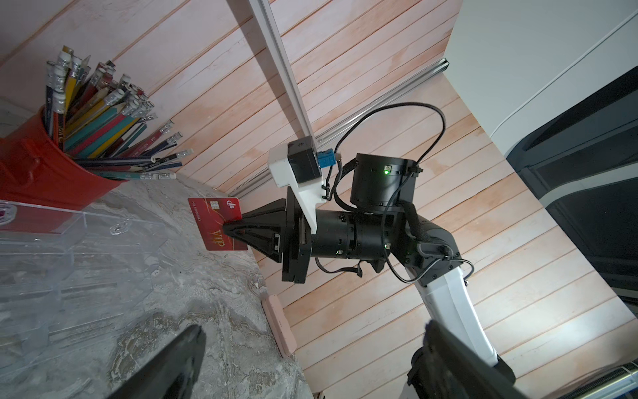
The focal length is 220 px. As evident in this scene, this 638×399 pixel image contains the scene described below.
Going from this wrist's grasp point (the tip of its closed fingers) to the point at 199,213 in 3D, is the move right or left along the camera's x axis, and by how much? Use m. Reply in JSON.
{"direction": "left", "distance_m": 0.128}

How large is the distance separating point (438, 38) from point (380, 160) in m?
0.754

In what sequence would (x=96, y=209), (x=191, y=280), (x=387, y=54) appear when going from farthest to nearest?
(x=387, y=54), (x=191, y=280), (x=96, y=209)

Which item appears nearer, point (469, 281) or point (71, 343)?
point (71, 343)

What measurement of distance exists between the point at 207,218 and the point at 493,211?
0.903m

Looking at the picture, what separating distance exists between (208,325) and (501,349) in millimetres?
856

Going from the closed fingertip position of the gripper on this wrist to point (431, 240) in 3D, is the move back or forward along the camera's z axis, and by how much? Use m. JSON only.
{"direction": "forward", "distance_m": 0.176}

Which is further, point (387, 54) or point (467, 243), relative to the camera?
point (467, 243)

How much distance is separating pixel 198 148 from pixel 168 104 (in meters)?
0.153

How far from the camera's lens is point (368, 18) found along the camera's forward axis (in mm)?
546

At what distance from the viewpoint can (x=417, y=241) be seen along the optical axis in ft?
0.874

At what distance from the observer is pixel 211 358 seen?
0.407 meters

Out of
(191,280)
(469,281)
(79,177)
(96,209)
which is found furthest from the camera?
(469,281)

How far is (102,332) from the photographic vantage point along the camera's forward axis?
275 millimetres

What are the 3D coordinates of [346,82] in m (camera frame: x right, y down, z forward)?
(0.106, -0.359, 0.696)

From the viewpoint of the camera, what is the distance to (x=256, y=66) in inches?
19.71

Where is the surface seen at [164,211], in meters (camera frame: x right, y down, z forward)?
(-0.320, 0.012, 0.484)

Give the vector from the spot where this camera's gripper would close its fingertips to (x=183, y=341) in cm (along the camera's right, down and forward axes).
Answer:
(-4.6, -0.5, -1.3)

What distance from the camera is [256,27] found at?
43.3 centimetres

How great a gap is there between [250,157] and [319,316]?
0.581 m

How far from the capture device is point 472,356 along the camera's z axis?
0.070 m

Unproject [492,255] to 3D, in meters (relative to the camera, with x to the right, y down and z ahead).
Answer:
(0.602, 0.155, 0.744)

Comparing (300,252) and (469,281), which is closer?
(300,252)

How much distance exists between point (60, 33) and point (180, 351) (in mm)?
456

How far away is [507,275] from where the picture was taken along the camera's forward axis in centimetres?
72.4

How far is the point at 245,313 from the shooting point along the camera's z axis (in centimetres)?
57.5

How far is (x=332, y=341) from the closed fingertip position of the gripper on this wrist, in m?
0.797
